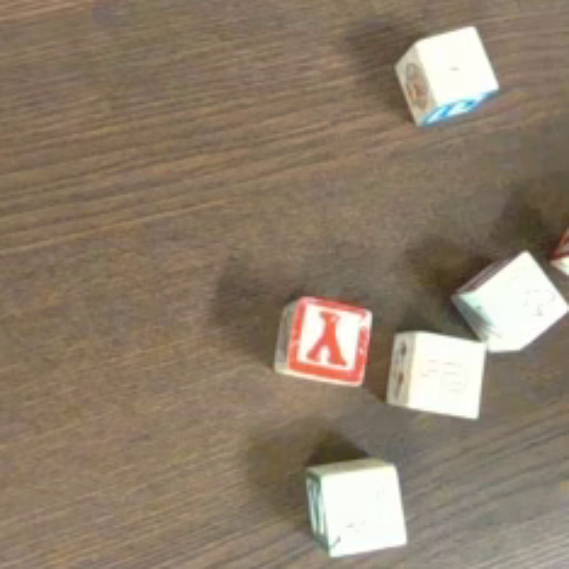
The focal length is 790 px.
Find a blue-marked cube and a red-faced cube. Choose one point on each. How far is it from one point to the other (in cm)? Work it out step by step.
Blue-marked cube: at (446, 64), depth ~ 34.4 cm
Red-faced cube: at (327, 327), depth ~ 31.3 cm
Difference across the image ~ 12.3 cm
Depth difference = 34.4 - 31.3 = 3.1 cm
Total distance = sqrt(difference across the image**2 + depth difference**2) = sqrt(12.3**2 + 3.1**2) = 12.7 cm
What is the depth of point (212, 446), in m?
0.328
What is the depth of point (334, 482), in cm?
30.1
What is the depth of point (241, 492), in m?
0.326
